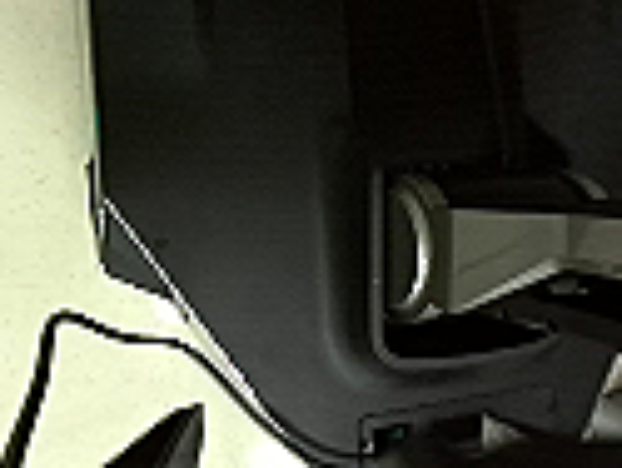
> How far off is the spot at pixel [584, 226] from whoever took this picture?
About 25.5 centimetres.
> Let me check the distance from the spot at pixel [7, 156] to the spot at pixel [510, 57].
About 65.1 centimetres.
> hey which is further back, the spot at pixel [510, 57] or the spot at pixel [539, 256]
The spot at pixel [510, 57].
